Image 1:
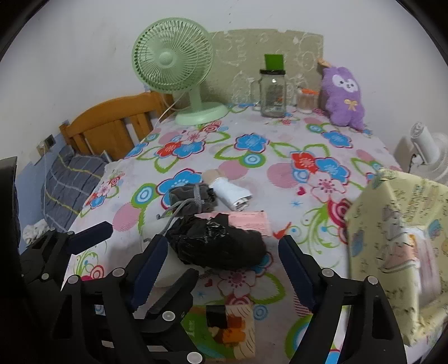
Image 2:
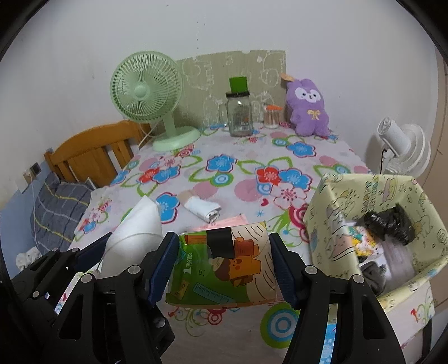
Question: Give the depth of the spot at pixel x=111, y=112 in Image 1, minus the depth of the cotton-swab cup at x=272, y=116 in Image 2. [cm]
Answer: 12.2 cm

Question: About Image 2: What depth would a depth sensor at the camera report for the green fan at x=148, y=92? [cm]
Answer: around 36.0 cm

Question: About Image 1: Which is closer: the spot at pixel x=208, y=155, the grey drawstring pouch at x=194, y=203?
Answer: the grey drawstring pouch at x=194, y=203

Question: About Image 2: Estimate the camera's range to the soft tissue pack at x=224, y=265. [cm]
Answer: around 9.9 cm

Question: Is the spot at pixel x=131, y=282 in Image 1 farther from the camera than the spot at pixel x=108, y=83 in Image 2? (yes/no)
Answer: no

